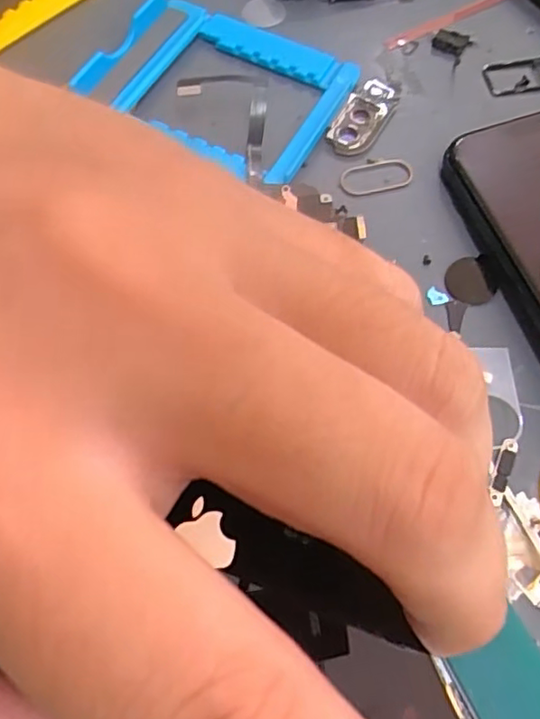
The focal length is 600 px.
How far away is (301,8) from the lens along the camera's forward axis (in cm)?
23.3

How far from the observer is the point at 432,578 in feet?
0.252

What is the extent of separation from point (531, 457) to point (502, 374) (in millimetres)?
24

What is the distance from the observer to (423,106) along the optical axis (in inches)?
8.35

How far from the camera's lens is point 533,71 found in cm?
21.7

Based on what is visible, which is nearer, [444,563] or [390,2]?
[444,563]

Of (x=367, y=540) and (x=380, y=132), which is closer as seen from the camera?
(x=367, y=540)

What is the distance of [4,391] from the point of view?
68 mm

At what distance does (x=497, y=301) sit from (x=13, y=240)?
0.146 metres

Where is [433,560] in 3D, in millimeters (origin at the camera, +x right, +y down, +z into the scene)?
(20, 25, 75)

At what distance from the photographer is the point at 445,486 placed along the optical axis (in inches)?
2.89

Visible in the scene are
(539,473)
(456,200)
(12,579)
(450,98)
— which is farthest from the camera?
(450,98)

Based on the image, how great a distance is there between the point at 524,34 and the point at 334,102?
0.083 m

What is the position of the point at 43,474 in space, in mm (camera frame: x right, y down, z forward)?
(-25, 13, 68)

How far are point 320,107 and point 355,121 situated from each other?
0.043 ft

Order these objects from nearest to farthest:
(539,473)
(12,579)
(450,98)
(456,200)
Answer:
(12,579) < (539,473) < (456,200) < (450,98)

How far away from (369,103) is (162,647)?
0.194 meters

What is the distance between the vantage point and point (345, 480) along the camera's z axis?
0.233 ft

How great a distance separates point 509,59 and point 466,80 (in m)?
0.020

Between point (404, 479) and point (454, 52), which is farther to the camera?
point (454, 52)

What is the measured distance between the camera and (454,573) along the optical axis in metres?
0.078

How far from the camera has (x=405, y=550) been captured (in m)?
0.074

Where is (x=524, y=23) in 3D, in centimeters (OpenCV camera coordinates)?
(9.8, -13.0, 22.5)
